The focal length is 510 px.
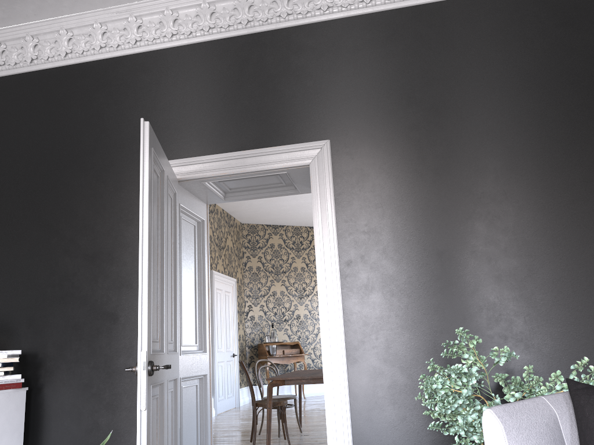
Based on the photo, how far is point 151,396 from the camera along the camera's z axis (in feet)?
8.84

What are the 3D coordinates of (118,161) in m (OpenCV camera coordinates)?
(-1.42, -0.57, 4.11)

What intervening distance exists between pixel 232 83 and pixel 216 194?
92 cm

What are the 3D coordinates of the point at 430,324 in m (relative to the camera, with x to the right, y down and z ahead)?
(0.88, 0.61, 3.39)

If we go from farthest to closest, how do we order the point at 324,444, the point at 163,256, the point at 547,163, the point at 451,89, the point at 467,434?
the point at 324,444 → the point at 451,89 → the point at 547,163 → the point at 163,256 → the point at 467,434

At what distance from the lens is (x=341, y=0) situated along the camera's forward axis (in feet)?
13.0

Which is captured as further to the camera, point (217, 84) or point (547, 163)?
point (217, 84)

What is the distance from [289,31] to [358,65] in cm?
64

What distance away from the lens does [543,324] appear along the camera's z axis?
10.7ft

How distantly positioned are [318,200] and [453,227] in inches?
37.5

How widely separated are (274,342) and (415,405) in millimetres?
7812

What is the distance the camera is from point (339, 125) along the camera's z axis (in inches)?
150

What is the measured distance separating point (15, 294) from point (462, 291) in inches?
132

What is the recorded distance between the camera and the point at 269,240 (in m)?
11.9

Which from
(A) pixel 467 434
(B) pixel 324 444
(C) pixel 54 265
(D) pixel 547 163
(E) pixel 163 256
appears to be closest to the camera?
(A) pixel 467 434

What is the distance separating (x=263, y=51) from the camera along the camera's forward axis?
405 cm

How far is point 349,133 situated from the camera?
377cm

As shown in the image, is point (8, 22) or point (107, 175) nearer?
point (107, 175)

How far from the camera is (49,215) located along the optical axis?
162 inches

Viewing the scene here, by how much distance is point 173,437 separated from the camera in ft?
11.2

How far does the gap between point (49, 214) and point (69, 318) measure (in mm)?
871

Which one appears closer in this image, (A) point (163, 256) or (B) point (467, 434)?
(B) point (467, 434)

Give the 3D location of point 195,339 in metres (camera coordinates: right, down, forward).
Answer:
(-0.83, 0.87, 4.19)
